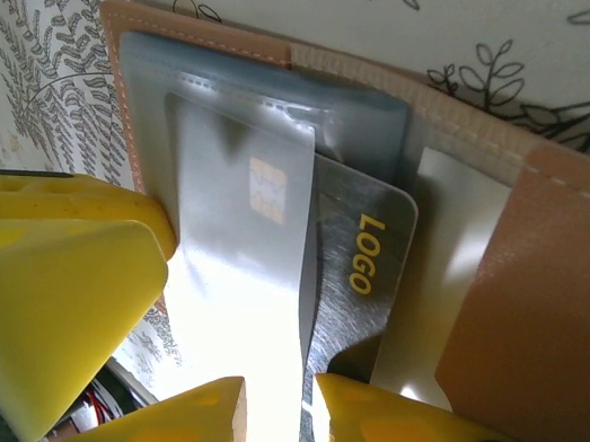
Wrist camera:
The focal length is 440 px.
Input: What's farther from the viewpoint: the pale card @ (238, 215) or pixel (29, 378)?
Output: The pale card @ (238, 215) is deeper.
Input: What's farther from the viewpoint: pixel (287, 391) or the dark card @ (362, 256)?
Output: Pixel (287, 391) is deeper.
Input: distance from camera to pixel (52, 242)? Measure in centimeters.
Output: That's 7.5cm.
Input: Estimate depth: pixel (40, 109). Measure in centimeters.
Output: The camera is 18.3cm from pixel (40, 109).
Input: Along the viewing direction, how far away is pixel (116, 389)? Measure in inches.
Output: Looks like 12.3in.
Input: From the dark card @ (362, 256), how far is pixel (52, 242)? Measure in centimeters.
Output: Roughly 5.4cm.
